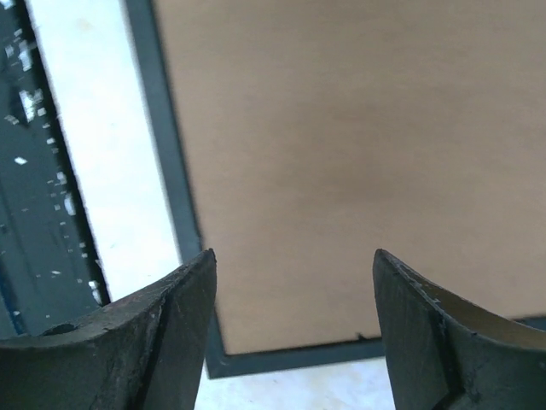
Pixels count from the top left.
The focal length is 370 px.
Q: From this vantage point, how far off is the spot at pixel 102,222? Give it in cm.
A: Measured from the camera, the spot at pixel 102,222 is 25.9 cm away.
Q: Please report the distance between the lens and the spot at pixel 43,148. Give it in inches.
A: Seen from the camera, the spot at pixel 43,148 lies at a depth of 9.8 in.
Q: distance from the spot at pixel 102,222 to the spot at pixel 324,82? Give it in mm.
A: Measured point to point, the spot at pixel 102,222 and the spot at pixel 324,82 are 174 mm apart.
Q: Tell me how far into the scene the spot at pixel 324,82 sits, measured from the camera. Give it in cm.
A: The range from the camera to the spot at pixel 324,82 is 22.3 cm.
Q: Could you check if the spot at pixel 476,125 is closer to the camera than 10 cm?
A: No
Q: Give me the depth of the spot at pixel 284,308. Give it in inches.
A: The depth of the spot at pixel 284,308 is 10.3 in.
